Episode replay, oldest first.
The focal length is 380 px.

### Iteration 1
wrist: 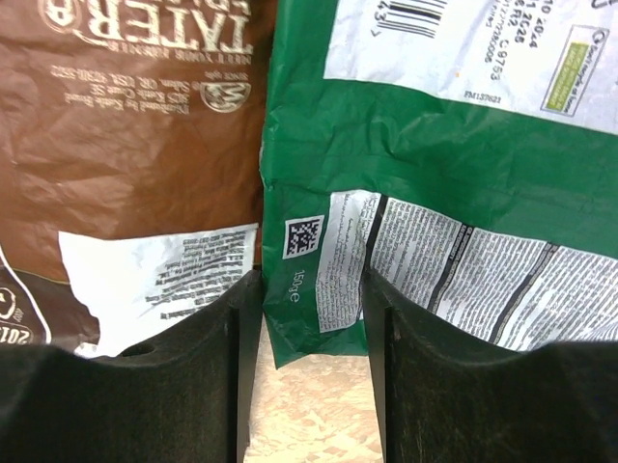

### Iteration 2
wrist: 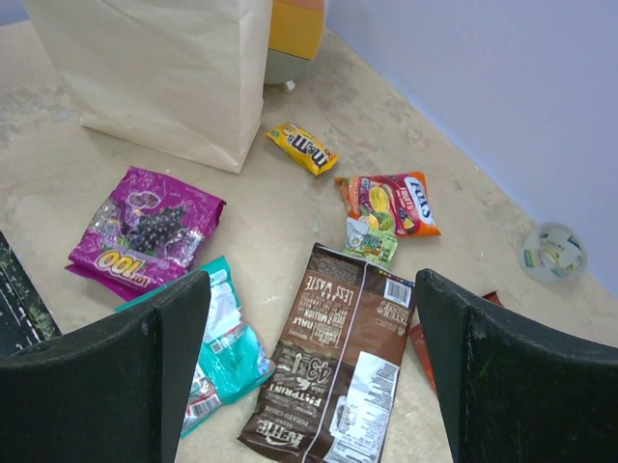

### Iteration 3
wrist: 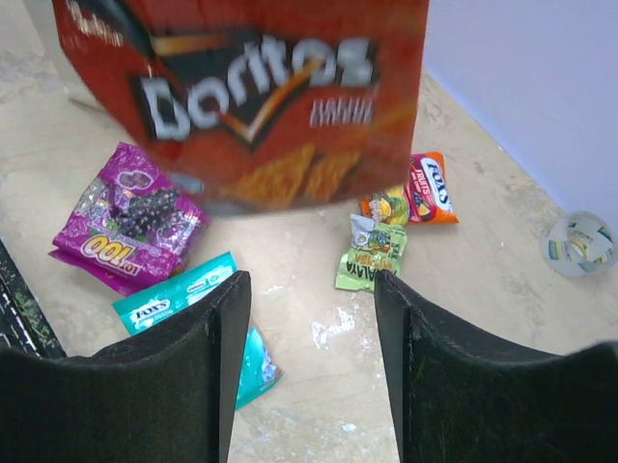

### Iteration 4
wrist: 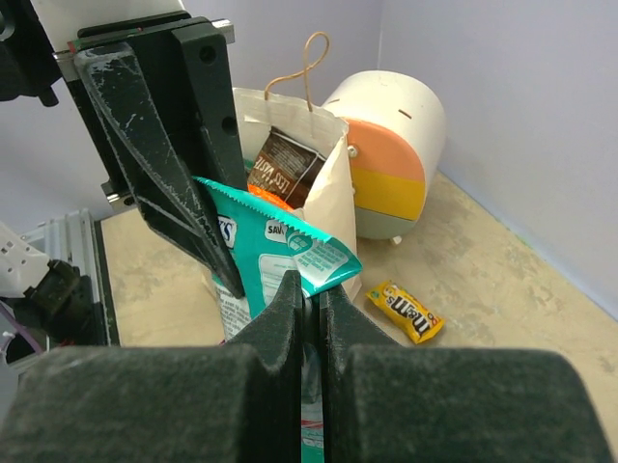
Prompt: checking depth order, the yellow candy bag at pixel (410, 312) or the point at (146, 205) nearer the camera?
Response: point at (146, 205)

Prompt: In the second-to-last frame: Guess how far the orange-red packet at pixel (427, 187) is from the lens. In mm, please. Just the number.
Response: 547

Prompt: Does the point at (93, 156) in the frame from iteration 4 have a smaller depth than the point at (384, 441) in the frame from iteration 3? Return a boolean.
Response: false

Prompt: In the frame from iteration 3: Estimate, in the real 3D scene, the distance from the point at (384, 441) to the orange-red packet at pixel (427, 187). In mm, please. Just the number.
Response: 338

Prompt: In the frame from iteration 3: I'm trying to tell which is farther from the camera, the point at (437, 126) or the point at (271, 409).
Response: point at (437, 126)

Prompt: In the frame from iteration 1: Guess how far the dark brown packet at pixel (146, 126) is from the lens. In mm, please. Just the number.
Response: 99

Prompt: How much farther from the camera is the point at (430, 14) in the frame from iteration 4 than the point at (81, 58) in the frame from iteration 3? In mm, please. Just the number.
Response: 551

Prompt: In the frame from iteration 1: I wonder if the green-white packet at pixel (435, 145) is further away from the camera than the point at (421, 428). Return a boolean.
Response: true

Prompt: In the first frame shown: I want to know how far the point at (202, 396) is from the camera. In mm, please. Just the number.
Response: 67

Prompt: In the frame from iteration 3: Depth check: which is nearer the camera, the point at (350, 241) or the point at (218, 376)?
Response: point at (218, 376)

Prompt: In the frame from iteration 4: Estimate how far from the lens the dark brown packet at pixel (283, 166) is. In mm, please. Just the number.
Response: 553

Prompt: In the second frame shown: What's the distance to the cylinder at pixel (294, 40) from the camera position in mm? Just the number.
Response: 592

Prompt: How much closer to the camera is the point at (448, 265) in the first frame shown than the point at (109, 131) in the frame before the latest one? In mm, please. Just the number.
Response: 398

